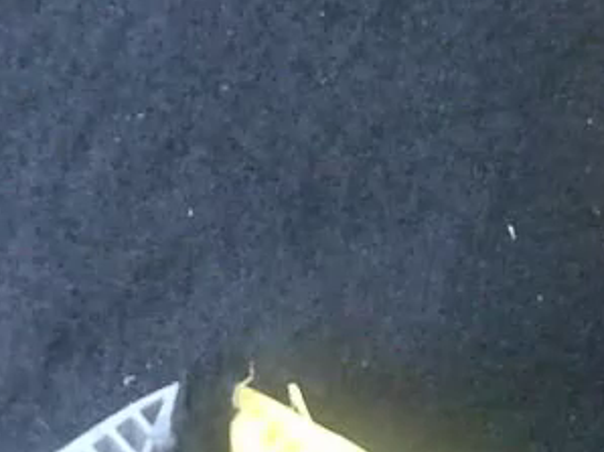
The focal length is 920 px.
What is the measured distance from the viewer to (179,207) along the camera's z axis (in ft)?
0.451

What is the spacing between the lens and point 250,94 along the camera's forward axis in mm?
141

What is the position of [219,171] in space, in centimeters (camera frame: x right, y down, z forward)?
(-1.2, -0.8, 13.9)

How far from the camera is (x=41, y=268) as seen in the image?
0.440 ft

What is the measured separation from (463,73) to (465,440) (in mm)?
56

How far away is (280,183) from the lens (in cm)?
14.0

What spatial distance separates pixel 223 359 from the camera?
136 mm

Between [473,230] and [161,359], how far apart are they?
0.169 ft

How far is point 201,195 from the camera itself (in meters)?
0.138

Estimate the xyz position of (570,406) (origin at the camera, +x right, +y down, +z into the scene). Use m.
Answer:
(0.041, 0.028, 0.141)

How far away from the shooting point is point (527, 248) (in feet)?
0.470

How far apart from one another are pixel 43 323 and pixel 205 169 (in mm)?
33

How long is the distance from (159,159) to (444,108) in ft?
0.146

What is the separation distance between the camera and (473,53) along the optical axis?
0.478 feet

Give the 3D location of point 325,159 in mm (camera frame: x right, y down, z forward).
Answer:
(4, -10, 141)

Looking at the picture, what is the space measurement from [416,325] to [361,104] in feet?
0.114

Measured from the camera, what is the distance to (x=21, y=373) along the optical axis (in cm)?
13.2

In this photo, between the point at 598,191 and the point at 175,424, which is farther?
the point at 598,191
